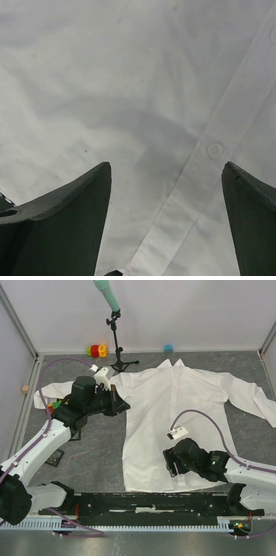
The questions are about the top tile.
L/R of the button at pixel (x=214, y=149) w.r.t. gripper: right
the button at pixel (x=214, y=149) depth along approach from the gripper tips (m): 0.030
